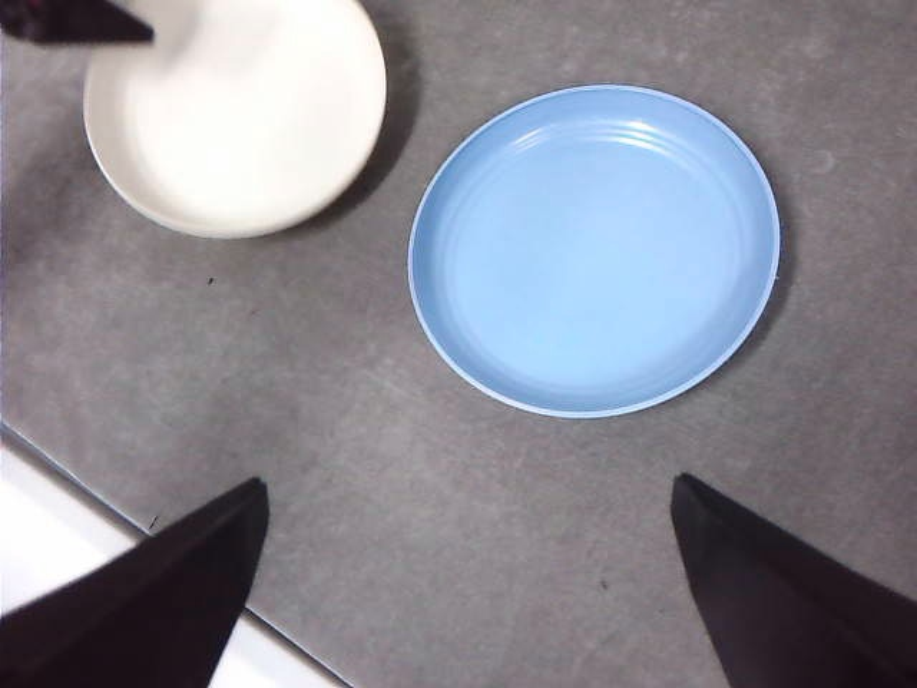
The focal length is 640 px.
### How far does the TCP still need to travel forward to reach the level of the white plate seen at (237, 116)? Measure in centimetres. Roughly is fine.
39 centimetres

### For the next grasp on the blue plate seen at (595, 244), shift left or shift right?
Right

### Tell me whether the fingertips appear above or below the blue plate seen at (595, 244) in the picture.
Below

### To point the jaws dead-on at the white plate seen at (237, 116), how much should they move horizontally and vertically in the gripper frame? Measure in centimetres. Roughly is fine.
Left: 17 centimetres and up: 5 centimetres

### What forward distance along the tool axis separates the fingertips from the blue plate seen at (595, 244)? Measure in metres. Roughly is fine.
0.26 metres

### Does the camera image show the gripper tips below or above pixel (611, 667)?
Above

